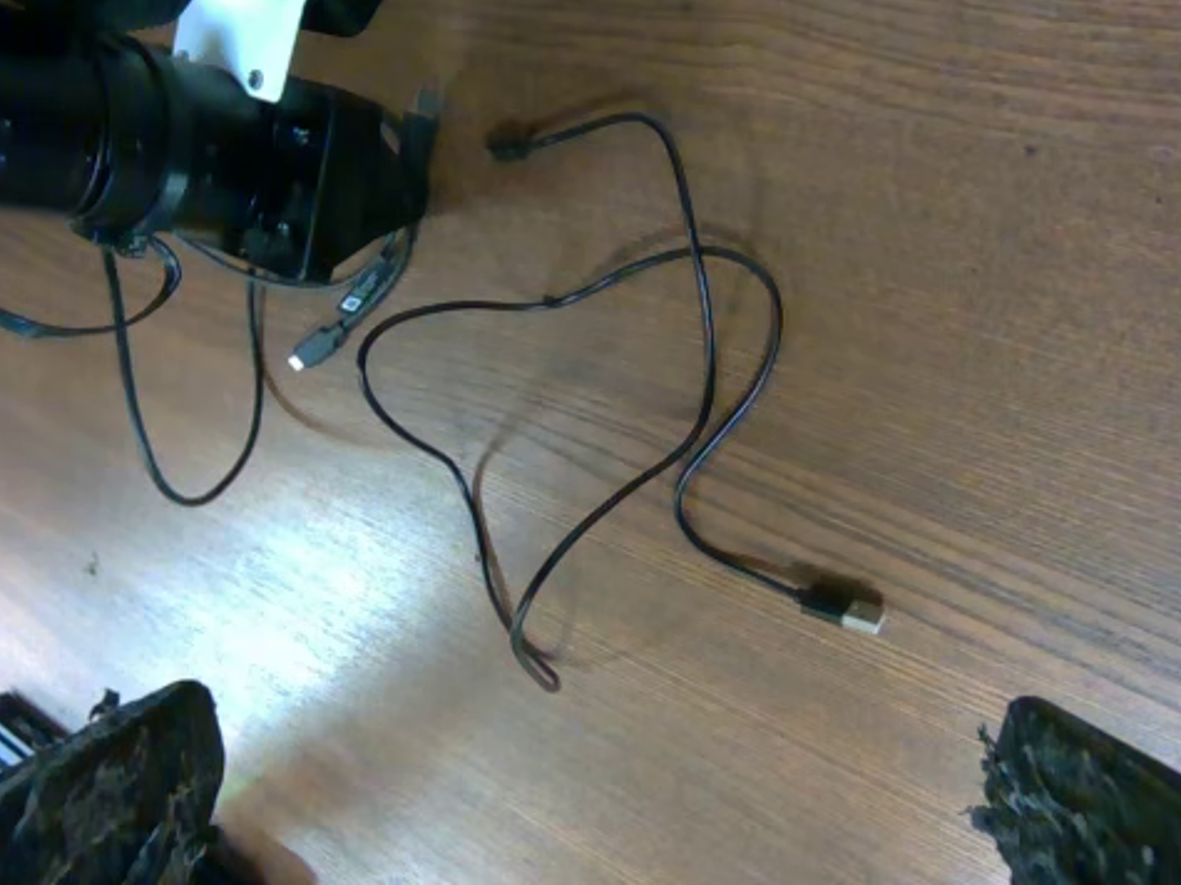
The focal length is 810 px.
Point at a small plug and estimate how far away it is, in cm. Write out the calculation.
Position in the image: (846, 602)
Opposite edges: (803, 594), (883, 614)
Size in pixels = √((883 − 803)² + (614 − 594)²) = 82 px
Actual size ≈ 3.0 cm
Depth = focal length × actual size / size in pixels = 810 × 3.0 / 82 = 29.6 cm
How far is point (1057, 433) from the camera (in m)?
0.27
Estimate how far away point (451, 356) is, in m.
0.38
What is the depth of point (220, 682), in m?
0.48
